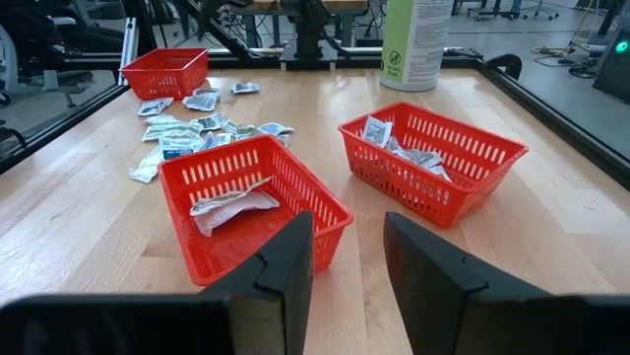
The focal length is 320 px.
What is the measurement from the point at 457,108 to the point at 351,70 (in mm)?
252

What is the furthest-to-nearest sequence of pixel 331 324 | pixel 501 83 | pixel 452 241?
pixel 501 83
pixel 452 241
pixel 331 324

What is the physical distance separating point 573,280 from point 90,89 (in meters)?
2.30

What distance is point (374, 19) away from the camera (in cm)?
273.4

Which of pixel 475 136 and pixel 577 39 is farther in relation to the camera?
pixel 577 39

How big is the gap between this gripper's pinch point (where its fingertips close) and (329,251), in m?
0.13

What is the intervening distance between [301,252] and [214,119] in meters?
0.42

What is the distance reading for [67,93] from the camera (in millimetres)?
1721

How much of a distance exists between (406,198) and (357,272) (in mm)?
97

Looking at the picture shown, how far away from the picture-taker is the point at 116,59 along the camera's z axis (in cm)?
69.2

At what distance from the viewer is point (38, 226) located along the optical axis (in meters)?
0.30

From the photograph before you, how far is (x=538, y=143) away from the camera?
40.5cm

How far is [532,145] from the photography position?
401mm

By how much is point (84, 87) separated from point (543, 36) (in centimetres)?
399.1

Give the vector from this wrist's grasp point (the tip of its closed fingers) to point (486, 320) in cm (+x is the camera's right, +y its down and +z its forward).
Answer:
(1.8, 0.6, -5.6)

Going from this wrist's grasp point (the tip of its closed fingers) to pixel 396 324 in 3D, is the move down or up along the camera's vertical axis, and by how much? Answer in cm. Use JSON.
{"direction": "down", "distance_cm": 8.1}

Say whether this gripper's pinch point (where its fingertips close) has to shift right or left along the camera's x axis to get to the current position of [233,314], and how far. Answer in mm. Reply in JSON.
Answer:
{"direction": "left", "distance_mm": 20}

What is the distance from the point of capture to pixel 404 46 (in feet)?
1.72

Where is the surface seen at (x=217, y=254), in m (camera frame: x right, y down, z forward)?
(-0.079, 0.064, 0.263)

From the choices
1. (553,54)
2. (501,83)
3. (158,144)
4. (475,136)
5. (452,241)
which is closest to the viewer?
(452,241)

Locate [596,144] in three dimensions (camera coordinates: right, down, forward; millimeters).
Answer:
(330, -38, 372)

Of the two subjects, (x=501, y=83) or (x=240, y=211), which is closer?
(x=240, y=211)

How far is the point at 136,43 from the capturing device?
647 mm

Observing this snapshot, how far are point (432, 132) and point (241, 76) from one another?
43.5 cm

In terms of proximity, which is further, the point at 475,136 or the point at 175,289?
the point at 475,136

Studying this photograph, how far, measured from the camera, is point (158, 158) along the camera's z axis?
391mm

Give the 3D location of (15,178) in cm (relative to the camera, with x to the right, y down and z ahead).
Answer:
(-34.2, 0.3, 36.3)
